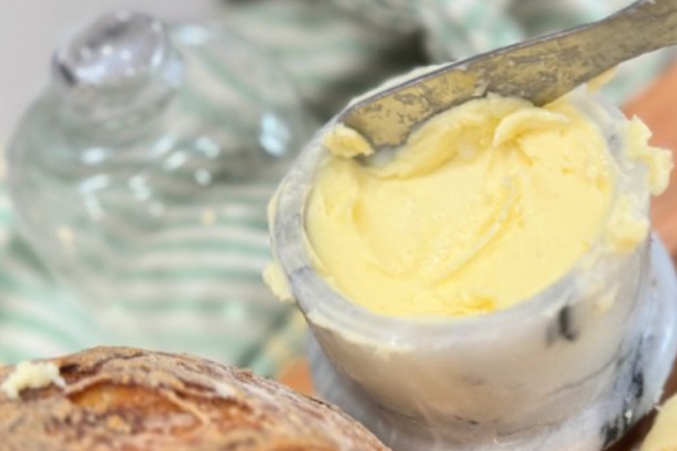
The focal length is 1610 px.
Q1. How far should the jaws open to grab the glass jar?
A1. Looks like 9 centimetres.

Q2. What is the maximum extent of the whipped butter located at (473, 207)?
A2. It measures roughly 9 centimetres.

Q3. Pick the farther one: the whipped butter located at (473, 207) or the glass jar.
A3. The glass jar, I'd say.

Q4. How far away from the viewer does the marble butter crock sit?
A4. 37 centimetres.

